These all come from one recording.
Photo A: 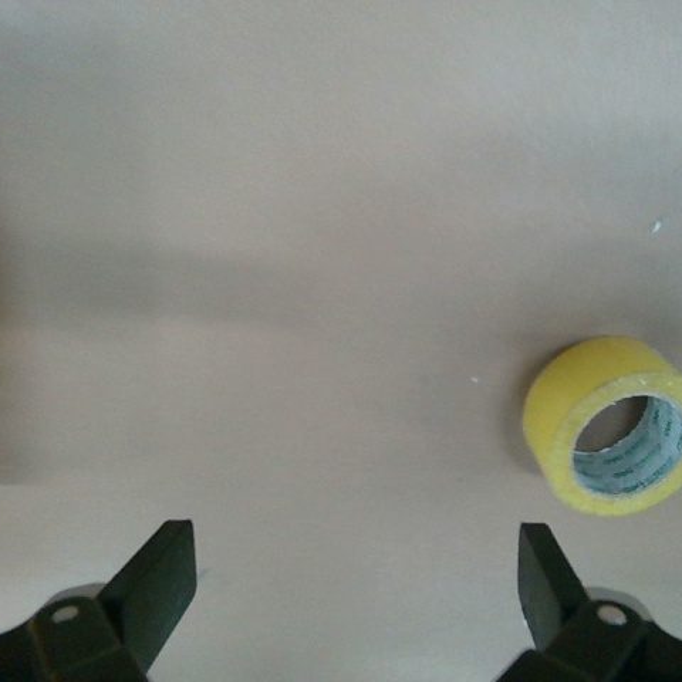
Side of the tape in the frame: right.
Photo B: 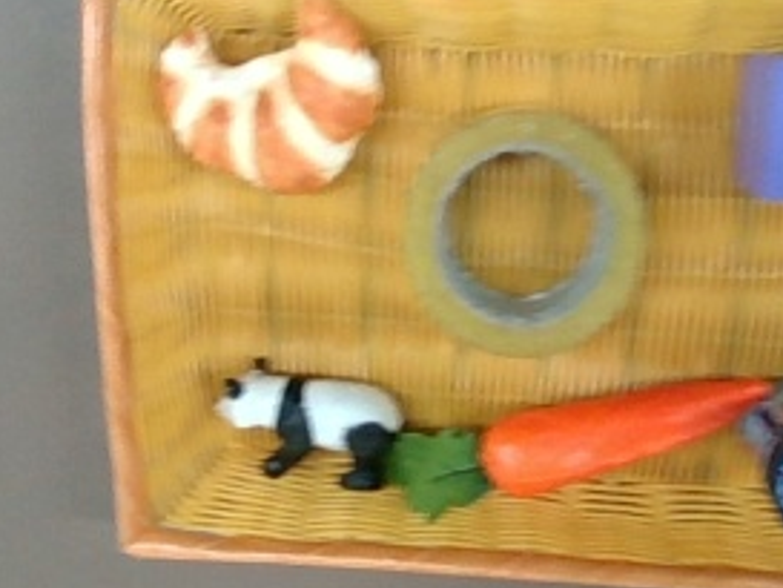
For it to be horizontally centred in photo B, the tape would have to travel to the left.
